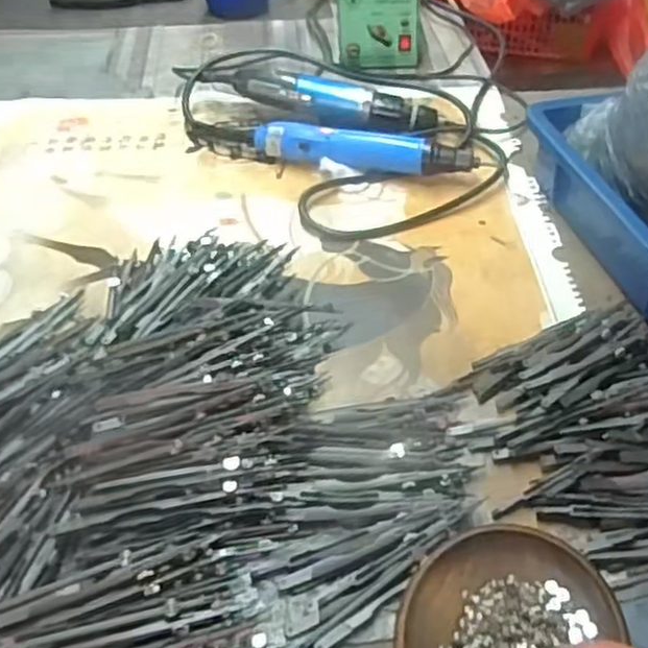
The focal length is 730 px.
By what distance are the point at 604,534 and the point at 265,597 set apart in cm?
19.3

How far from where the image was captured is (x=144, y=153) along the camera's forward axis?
71.3 centimetres

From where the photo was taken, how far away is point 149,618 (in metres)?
0.415

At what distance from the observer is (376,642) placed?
0.408m

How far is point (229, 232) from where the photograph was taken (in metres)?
0.624

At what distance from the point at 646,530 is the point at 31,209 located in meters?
0.546

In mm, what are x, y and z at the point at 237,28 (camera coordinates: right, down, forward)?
(-109, -373, 903)

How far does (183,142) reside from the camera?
2.360ft

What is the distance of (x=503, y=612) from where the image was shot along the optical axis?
0.399 metres

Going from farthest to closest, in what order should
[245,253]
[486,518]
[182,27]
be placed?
[182,27], [245,253], [486,518]

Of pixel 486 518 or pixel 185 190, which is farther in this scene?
pixel 185 190

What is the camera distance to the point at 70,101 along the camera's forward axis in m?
0.781

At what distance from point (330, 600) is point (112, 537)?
0.414ft

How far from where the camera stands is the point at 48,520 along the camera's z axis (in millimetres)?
446

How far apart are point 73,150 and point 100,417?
348 millimetres

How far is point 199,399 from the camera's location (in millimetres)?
468

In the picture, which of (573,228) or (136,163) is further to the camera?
(136,163)

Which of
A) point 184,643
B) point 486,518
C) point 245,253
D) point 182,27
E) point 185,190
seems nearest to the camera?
point 184,643

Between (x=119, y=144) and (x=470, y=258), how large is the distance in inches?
14.32

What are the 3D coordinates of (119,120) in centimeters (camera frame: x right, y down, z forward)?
(-20.4, -20.8, 75.2)

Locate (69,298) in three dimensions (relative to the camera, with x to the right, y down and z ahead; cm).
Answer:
(-18.7, -2.2, 58.3)

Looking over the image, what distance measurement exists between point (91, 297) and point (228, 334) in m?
0.137

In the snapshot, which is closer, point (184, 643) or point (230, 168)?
point (184, 643)
